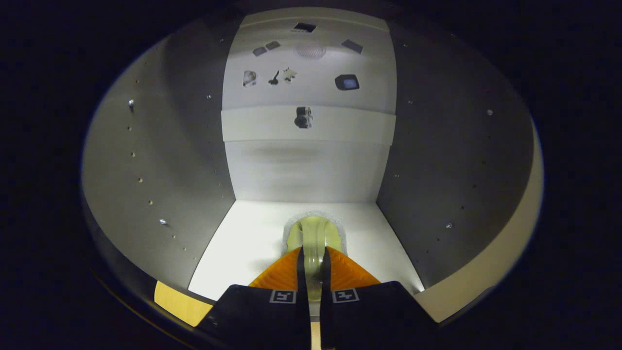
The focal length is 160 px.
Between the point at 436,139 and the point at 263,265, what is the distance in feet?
1.012

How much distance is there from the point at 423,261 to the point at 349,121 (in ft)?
0.953

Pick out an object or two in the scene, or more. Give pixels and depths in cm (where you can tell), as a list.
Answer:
- grey side walls (164,161)
- back wall (306,170): 30.3 cm
- white cabinet floor (248,242): 22.2 cm

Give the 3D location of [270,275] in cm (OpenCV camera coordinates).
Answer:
(-3.1, 7.4, 8.9)

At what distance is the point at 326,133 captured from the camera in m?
0.271

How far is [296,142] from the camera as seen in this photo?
276 mm

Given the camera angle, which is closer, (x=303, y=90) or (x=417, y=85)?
(x=417, y=85)

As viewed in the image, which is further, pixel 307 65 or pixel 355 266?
pixel 307 65

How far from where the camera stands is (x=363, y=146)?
28.4 cm

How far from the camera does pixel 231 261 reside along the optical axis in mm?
184

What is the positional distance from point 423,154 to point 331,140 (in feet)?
0.526

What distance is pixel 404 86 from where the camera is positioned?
0.201 meters

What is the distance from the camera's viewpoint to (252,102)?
0.772 feet

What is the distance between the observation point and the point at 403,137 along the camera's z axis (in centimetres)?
24.2

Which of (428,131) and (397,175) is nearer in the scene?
(428,131)

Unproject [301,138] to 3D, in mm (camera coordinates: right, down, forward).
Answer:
(-24, -87, 273)

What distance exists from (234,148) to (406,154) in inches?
12.31

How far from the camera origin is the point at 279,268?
0.326 ft
